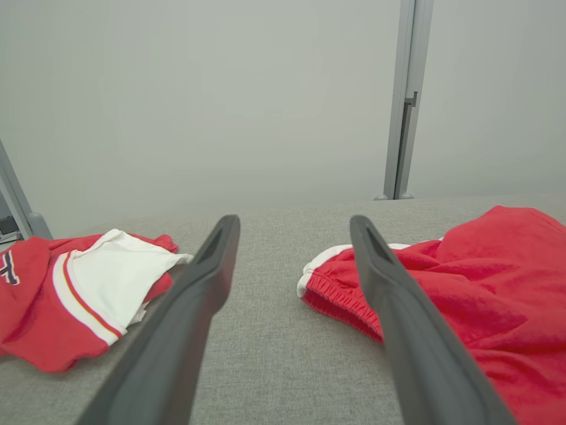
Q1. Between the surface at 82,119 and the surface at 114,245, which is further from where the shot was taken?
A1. the surface at 82,119

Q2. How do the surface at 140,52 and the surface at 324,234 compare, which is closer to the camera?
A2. the surface at 324,234

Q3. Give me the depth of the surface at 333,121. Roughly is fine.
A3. around 677 millimetres

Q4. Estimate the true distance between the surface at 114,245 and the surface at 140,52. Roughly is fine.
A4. around 493 millimetres

